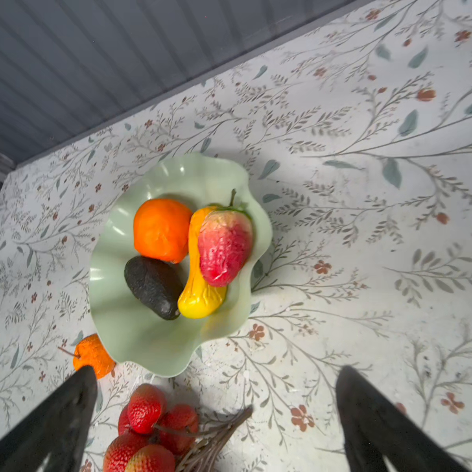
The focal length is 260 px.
Hit the avocado sideways toward the farthest side edge of the frame. Which way is that, right or left?
Answer:
right
If the avocado were reflected across the gripper in the camera view, which side of the gripper would it end up on, left or right?
Answer:
right
